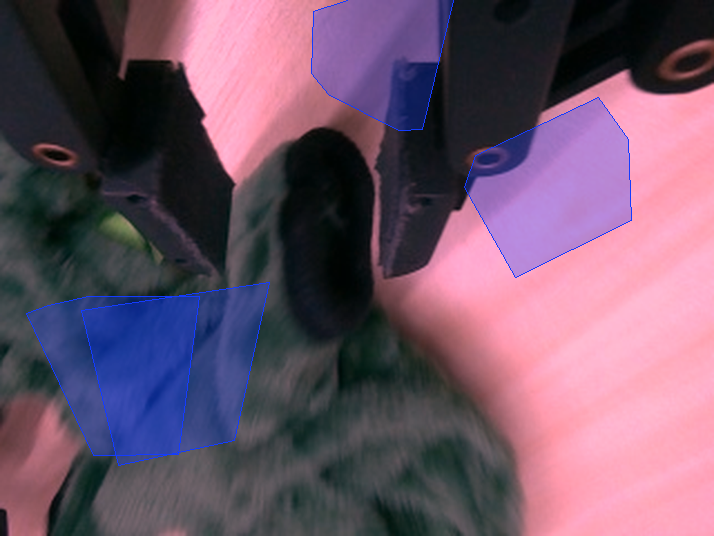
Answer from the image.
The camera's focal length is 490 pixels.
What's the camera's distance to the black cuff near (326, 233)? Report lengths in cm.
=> 10cm
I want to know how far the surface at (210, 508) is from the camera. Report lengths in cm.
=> 12cm
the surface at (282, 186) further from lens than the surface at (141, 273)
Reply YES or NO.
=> NO
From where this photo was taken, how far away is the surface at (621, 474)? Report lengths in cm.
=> 19cm
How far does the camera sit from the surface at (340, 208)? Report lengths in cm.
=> 10cm
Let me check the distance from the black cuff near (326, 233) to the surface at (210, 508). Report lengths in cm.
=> 8cm
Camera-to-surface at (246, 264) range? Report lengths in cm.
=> 11cm
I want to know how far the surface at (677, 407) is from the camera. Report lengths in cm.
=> 17cm
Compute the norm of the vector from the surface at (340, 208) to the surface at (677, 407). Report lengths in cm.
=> 14cm
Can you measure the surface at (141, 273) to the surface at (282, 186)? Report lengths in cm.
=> 6cm
